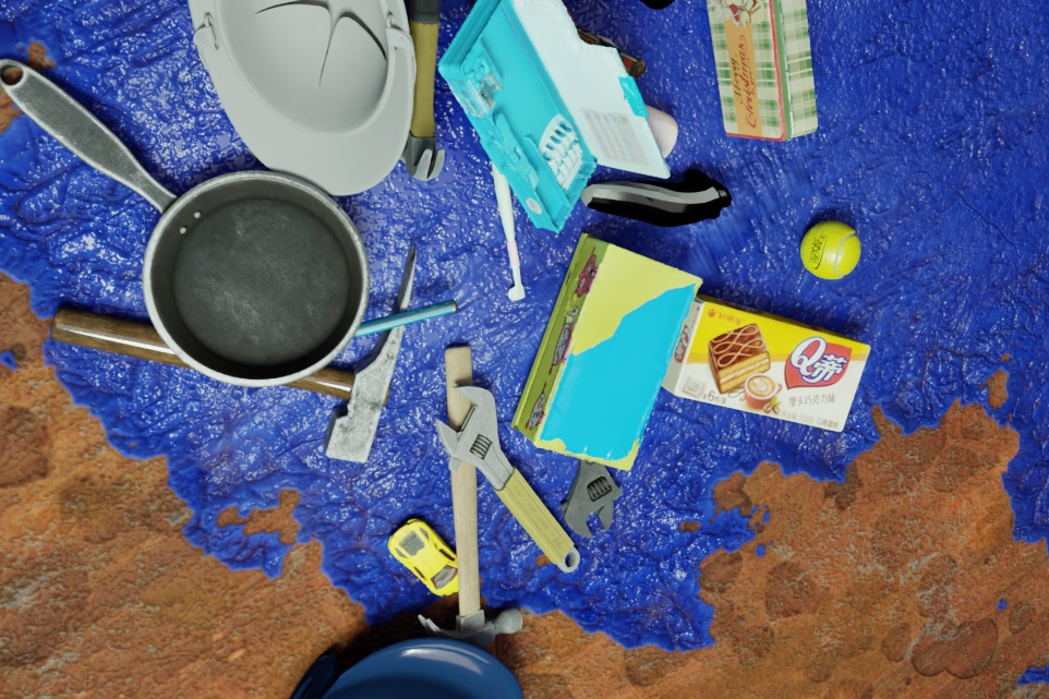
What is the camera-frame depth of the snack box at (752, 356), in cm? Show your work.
Edges: (677, 344), (856, 390)
True size parallel to the image plane ≈ 20.9 cm
Size in pixels = sqrt((856 - 677)^2 + (390 - 344)^2) = 185 px
Focal length ≈ 1000 px
Depth = focal length * true size / size in pixels = 1000 * 20.9 / 185 = 113.0 cm
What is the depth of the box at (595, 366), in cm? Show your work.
Edges: (643, 255), (566, 454)
True size parallel to the image plane ≈ 22.1 cm
Size in pixels = sqrt((643 - 566)^2 + (454 - 255)^2) = 213 px
Depth = focal length * true size / size in pixels = 1000 * 22.1 / 213 = 103.8 cm
